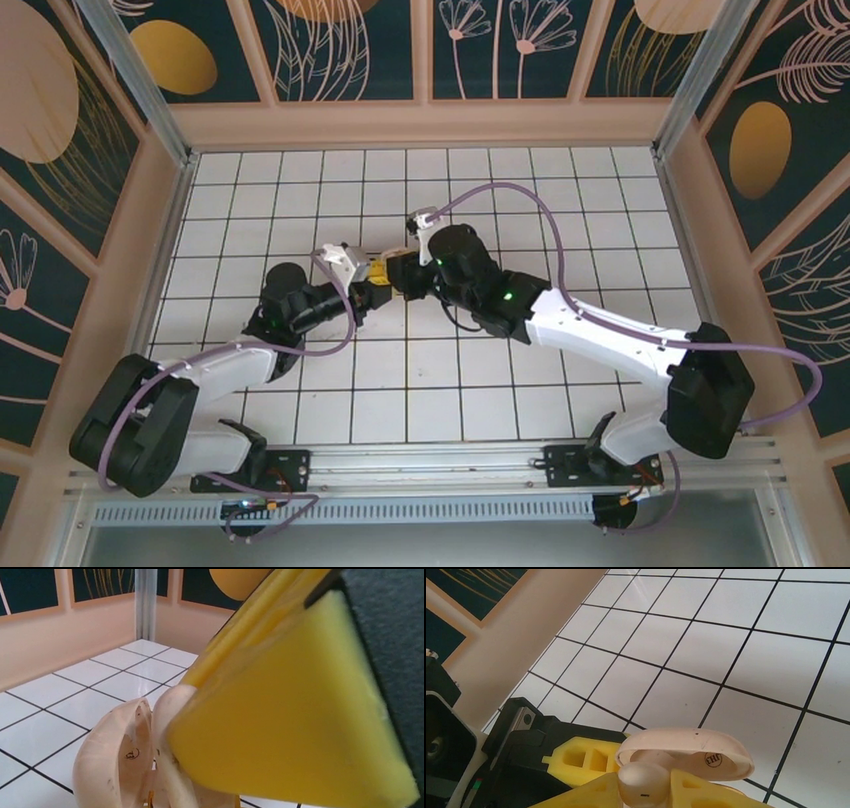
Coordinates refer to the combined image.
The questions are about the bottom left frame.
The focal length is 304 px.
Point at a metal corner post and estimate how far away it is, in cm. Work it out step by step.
Pixel: (145, 584)
Opposite edges: (135, 584), (156, 584)
Size in pixels = 156 - 135 = 21 px
Real size ≈ 5.5 cm
Distance = focal length × real size / size in pixels = 304 × 5.5 / 21 = 79.6 cm
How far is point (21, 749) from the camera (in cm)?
39.8
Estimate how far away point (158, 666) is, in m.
0.674
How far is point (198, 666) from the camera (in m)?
0.078
